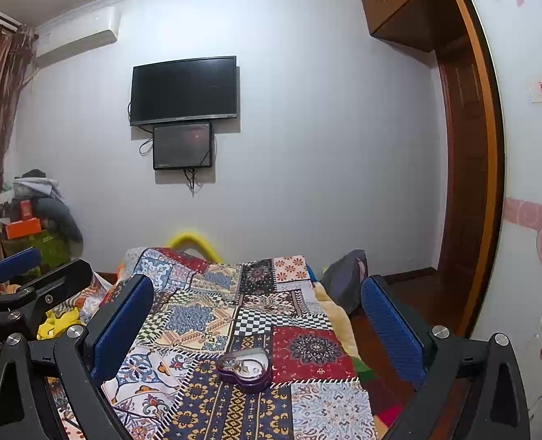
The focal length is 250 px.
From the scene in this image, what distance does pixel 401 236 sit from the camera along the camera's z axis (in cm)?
188.0

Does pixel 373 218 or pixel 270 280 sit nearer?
pixel 270 280

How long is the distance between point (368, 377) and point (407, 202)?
176.8 cm

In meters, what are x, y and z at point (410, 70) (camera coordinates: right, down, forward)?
(1.198, -1.225, 1.606)

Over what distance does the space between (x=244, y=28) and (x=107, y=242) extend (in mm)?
1868

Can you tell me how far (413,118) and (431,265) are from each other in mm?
1313

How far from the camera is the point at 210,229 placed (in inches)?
65.97

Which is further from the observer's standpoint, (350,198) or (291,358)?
(350,198)

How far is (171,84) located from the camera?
4.524 ft

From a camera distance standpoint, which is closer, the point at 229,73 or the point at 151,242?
the point at 229,73

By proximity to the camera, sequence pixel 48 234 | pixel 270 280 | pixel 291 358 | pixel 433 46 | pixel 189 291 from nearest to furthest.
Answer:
pixel 291 358
pixel 189 291
pixel 270 280
pixel 48 234
pixel 433 46

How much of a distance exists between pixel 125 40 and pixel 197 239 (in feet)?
5.33

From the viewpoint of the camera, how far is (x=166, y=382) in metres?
0.37

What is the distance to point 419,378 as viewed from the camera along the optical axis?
0.06 meters

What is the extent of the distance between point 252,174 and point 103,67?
1438 mm

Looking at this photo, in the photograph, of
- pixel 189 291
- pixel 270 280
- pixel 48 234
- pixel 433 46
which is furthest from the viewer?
pixel 433 46

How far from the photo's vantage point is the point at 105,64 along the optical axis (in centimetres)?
132.5

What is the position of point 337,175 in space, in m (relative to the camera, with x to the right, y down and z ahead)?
(0.467, -0.307, 1.704)

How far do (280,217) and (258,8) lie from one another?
1.58 meters

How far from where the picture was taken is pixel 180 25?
1.35 m

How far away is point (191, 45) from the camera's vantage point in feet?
4.58

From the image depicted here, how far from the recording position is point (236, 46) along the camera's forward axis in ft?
4.72

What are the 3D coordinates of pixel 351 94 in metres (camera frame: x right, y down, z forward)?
(0.596, -0.892, 1.599)
